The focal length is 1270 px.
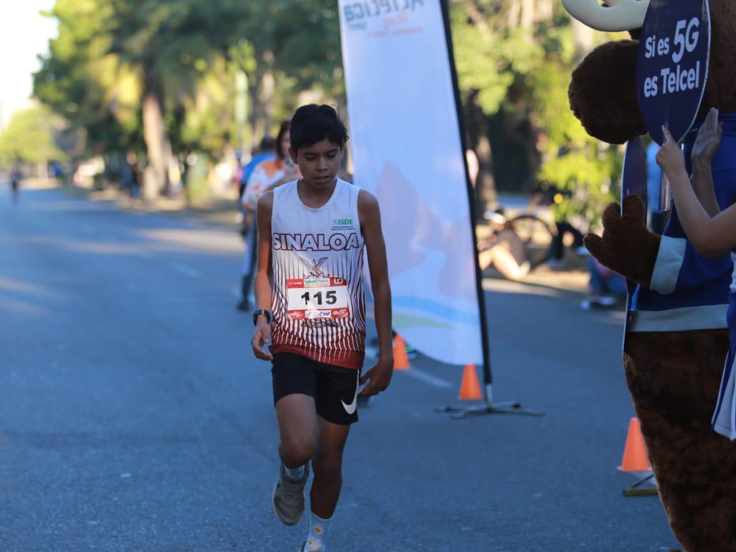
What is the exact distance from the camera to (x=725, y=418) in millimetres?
3851

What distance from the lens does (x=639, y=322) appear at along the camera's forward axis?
440cm

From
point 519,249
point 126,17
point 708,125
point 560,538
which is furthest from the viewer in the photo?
point 126,17

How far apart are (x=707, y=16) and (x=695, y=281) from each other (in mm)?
862

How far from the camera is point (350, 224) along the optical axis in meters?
4.67

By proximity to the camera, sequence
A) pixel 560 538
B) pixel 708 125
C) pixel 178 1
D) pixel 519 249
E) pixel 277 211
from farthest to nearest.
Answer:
1. pixel 178 1
2. pixel 519 249
3. pixel 560 538
4. pixel 277 211
5. pixel 708 125

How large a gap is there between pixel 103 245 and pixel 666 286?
75.9 feet

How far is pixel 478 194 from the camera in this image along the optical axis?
2970 centimetres

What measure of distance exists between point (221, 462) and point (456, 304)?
188 centimetres

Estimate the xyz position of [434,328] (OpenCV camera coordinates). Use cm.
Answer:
(42, 33, 802)

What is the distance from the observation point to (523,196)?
46634 millimetres

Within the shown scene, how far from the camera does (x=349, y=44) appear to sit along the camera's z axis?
8047 mm

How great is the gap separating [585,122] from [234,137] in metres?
58.2

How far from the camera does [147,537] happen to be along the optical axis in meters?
5.56

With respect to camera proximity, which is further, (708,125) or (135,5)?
(135,5)

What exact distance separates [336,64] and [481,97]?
3855 mm

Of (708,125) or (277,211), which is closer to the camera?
(708,125)

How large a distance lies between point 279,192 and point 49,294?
12123mm

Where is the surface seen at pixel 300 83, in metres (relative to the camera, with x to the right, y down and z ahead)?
(-1.54, -4.42, 29.20)

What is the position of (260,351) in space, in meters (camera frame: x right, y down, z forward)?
(-0.40, 0.29, 4.75)

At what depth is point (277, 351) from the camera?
4700mm

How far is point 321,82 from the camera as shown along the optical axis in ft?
93.0

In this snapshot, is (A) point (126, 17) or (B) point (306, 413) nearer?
(B) point (306, 413)
